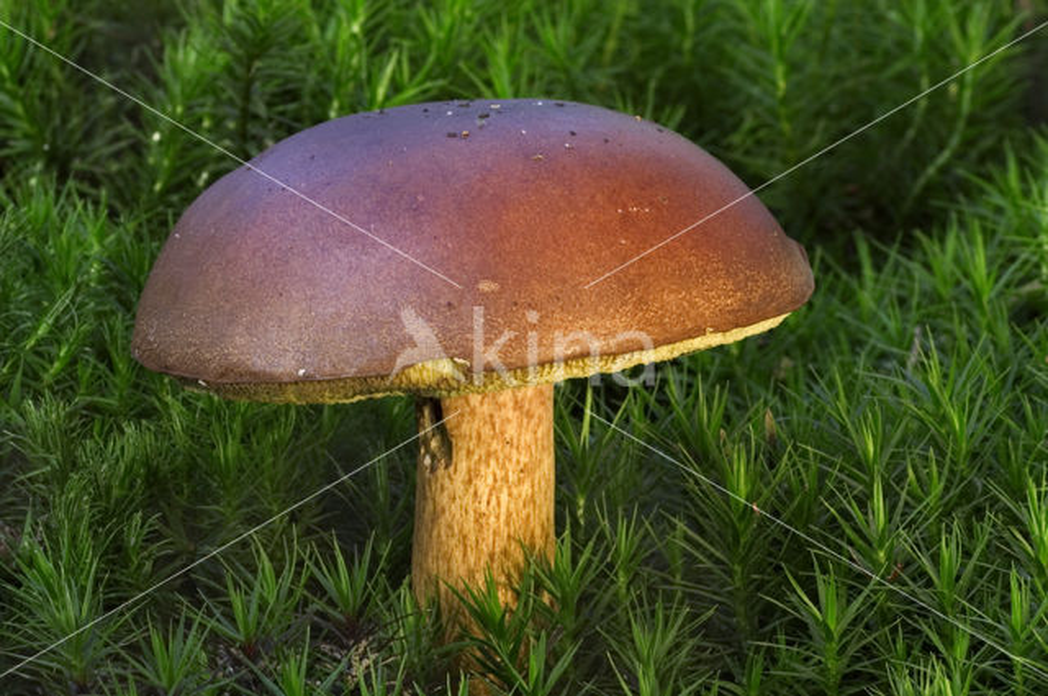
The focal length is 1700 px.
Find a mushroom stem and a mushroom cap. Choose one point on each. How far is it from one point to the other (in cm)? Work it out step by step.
Mushroom stem: at (483, 492), depth: about 26.6 cm
Mushroom cap: at (462, 257), depth: about 22.4 cm
Offset across the image: about 3.4 cm
Depth offset = 26.6 - 22.4 = 4.2 cm
Total distance = sqrt(offset across the image^2 + depth offset^2) = sqrt(3.4^2 + 4.2^2) = 5.4 cm
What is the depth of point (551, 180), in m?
0.23
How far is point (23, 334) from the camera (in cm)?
30.2
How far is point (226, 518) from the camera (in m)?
0.28
